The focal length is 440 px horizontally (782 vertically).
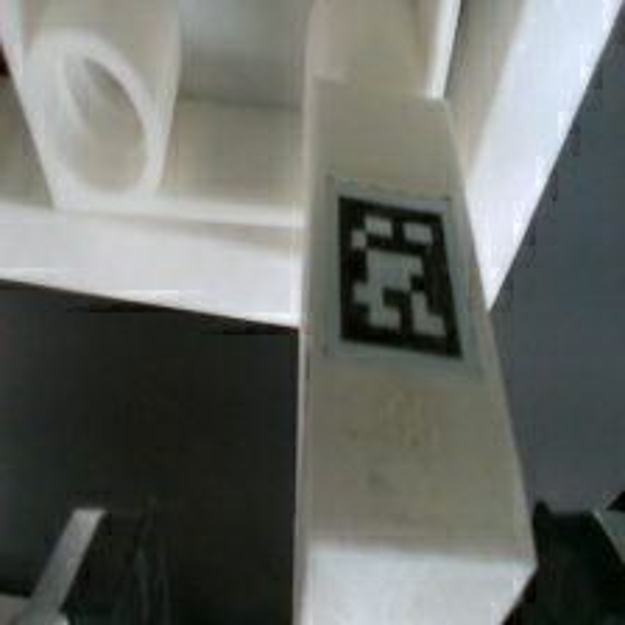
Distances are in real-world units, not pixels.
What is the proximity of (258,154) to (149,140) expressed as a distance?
0.034m

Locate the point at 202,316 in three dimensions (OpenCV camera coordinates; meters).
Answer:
(-0.051, 0.002, 0.195)

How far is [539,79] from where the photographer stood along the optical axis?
0.350 ft

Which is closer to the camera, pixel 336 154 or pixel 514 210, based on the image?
pixel 336 154

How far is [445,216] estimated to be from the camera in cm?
8.9

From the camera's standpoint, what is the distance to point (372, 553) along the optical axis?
0.060 meters

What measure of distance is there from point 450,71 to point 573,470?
0.180 m

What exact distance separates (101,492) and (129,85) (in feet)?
0.679

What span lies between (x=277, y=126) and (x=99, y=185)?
54 mm

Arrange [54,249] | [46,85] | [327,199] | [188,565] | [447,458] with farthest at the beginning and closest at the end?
[188,565] → [54,249] → [46,85] → [327,199] → [447,458]

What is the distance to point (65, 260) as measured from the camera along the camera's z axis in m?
0.136

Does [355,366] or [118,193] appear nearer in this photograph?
[355,366]

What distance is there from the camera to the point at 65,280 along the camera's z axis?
0.139 metres

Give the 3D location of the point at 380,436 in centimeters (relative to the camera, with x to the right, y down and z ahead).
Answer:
(1.0, 1.1, 6.7)

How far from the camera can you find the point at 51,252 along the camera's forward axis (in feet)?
0.441

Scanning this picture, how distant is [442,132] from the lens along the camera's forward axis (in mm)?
99

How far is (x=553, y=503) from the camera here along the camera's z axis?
0.890 ft

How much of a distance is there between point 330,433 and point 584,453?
233 millimetres

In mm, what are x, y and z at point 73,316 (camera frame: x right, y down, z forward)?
(-107, 2, 195)

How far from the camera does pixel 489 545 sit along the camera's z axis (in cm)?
6.2

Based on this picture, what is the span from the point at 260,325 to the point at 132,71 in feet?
0.324

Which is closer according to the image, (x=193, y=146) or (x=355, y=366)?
(x=355, y=366)

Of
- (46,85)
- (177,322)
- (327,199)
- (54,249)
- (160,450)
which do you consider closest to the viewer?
(327,199)
